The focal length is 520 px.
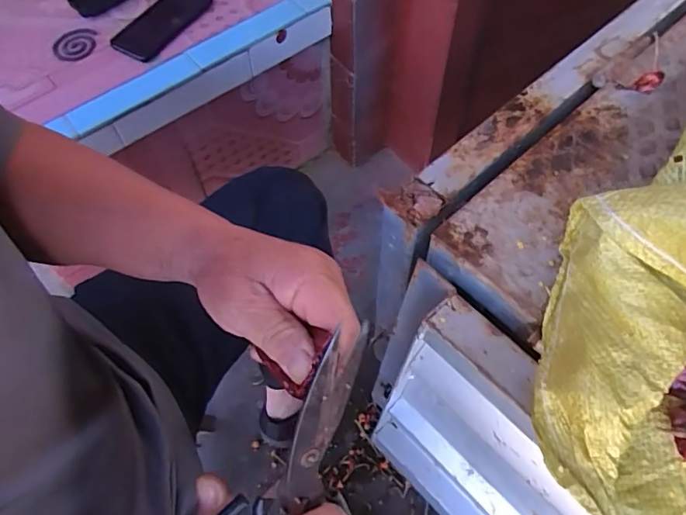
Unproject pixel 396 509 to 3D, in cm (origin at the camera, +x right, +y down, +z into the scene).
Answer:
(8.4, 39.5, 81.7)

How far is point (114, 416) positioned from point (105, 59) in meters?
0.628

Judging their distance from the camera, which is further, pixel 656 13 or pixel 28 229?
pixel 656 13

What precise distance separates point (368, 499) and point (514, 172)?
0.613 metres

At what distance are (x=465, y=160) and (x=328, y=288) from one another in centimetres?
22.4

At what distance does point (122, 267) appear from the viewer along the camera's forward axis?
0.350 meters

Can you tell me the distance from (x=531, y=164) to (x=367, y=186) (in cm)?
69.6

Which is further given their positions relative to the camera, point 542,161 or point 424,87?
point 424,87

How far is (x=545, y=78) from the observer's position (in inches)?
19.73

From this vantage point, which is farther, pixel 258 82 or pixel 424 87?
pixel 424 87

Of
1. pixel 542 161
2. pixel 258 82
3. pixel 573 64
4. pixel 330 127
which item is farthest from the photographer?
pixel 330 127

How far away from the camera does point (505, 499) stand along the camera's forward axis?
48.2cm

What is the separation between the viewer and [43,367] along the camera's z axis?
302mm

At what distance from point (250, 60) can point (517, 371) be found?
649 mm

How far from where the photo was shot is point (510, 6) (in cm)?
92.8

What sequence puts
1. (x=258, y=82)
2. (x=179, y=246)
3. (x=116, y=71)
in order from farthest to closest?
(x=258, y=82)
(x=116, y=71)
(x=179, y=246)

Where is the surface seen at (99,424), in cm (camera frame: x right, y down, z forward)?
(-15.3, 10.5, 32.8)

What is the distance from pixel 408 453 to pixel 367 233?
1.826ft

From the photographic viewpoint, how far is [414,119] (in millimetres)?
1060

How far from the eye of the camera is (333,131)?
1.098 meters

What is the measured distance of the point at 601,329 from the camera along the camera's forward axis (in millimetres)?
309

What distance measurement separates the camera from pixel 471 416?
1.375 ft

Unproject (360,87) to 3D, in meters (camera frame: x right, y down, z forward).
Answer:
(0.034, -0.330, 1.011)
